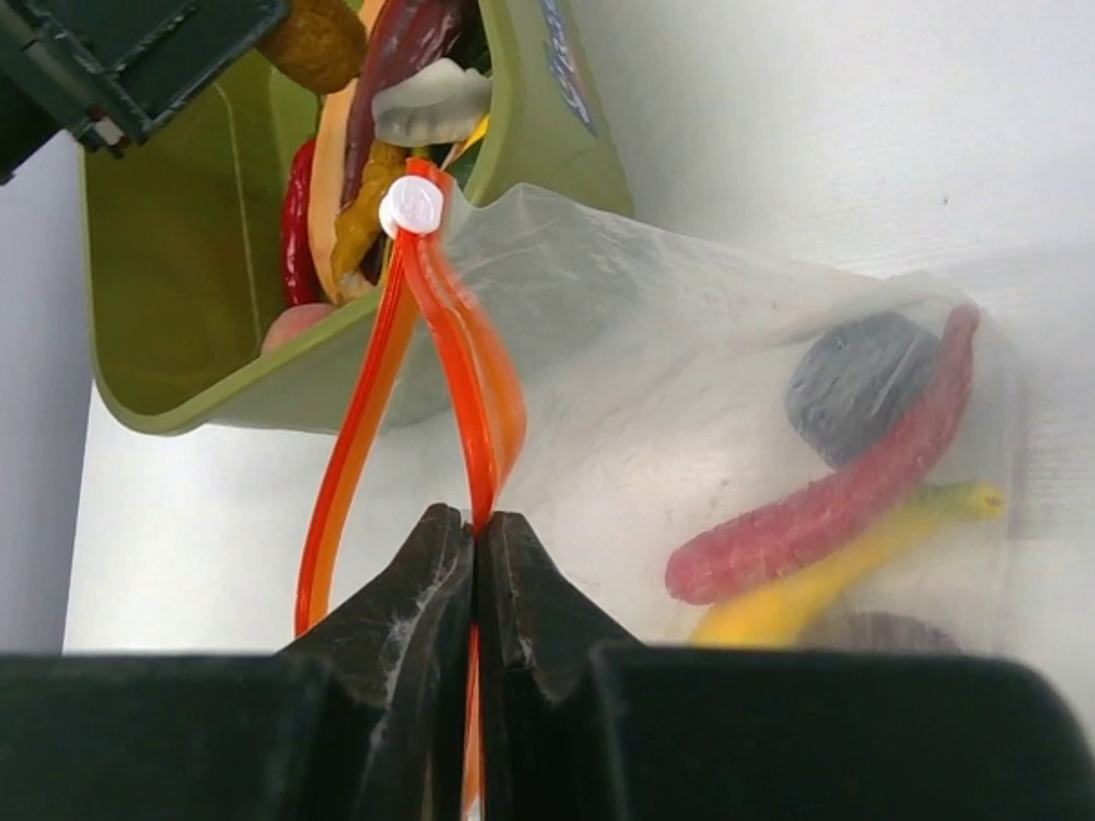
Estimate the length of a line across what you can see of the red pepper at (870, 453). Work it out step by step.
True size ≈ 15.3 cm
Edge pixels: (698, 603), (973, 366)
Apparent size = sqrt((973 - 698)^2 + (603 - 366)^2) = 363 px
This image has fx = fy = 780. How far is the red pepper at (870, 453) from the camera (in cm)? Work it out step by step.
Distance from the camera = focal length * true size / apparent size = 780 * 15.3 / 363 = 32.9 cm
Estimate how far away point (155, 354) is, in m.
0.432
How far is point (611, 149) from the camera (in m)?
0.397
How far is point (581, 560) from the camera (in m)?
0.390
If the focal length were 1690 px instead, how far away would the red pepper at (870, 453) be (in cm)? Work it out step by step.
Distance from the camera = focal length * true size / apparent size = 1690 * 15.3 / 363 = 71.2 cm
